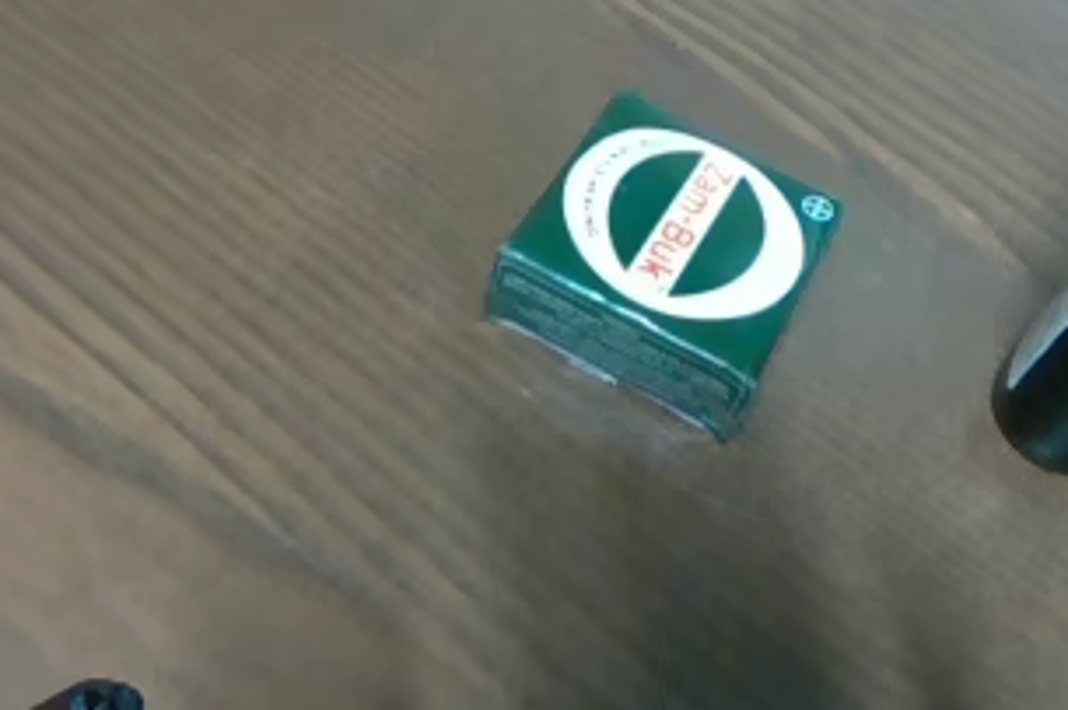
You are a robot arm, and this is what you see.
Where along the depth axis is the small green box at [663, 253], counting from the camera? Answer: The small green box at [663, 253] has a depth from the camera of 25.0 centimeters.
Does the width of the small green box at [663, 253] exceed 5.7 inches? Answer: No
